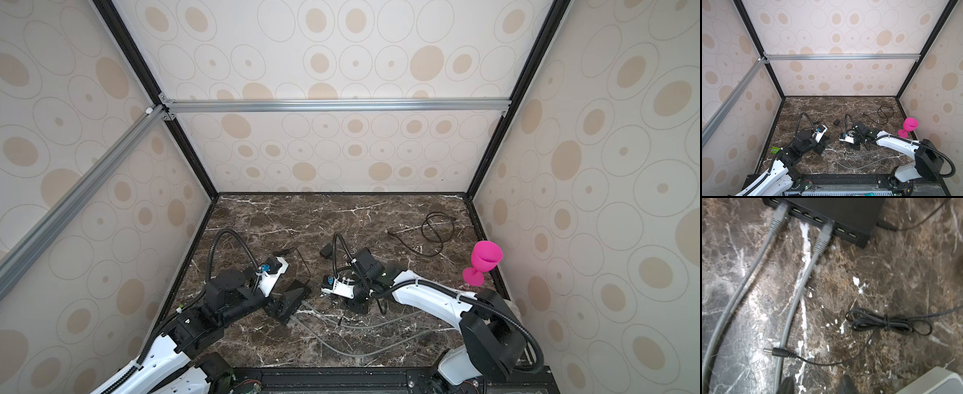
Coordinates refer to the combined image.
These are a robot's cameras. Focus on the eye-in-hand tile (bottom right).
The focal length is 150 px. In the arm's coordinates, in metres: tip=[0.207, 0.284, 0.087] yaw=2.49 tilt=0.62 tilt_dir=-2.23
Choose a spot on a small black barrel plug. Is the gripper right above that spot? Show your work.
Small black barrel plug: at (776, 352)
Where the gripper would land: (815, 356)
Gap right in the picture ≈ -0.043 m
Gap up in the picture ≈ 0.006 m
Picture right, in the arm's axes = (cos(yaw), sin(yaw)) = (cos(2.49), sin(2.49)) = (-0.795, 0.606)
Picture up, in the arm's axes = (-sin(yaw), cos(yaw)) = (-0.606, -0.795)
Move = gap right × picture right + gap up × picture up = -0.043 × (-0.795, 0.606) + 0.006 × (-0.606, -0.795) = (0.031, -0.031) m
New position = tip + move = (0.207, 0.284) + (0.031, -0.031) = (0.238, 0.253) m
Length of the move = √(0.031² + (-0.031)²) = 0.044 m
Lined up (within 0.02 m)? 0.044 ≥ 0.02, so no
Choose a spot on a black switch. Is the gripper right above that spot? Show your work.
Black switch: at (823, 199)
Where the gripper would land: (815, 356)
Gap right in the picture ≈ 0.009 m
Gap up in the picture ≈ 0.161 m
Picture right, in the arm's axes = (cos(yaw), sin(yaw)) = (cos(2.49), sin(2.49)) = (-0.795, 0.606)
Picture up, in the arm's axes = (-sin(yaw), cos(yaw)) = (-0.606, -0.795)
Move = gap right × picture right + gap up × picture up = 0.009 × (-0.795, 0.606) + 0.161 × (-0.606, -0.795) = (-0.105, -0.123) m
New position = tip + move = (0.207, 0.284) + (-0.105, -0.123) = (0.102, 0.161) m
Length of the move = √((-0.105)² + (-0.123)²) = 0.162 m
Lined up (within 0.02 m)? 0.162 ≥ 0.02, so no
